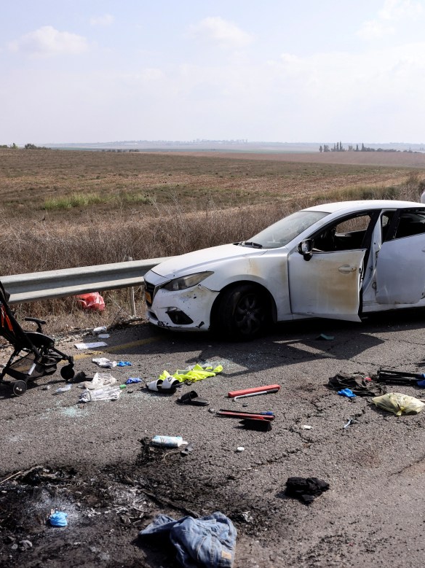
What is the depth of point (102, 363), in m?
6.953
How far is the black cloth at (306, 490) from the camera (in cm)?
413.7
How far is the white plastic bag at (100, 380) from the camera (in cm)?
630.9
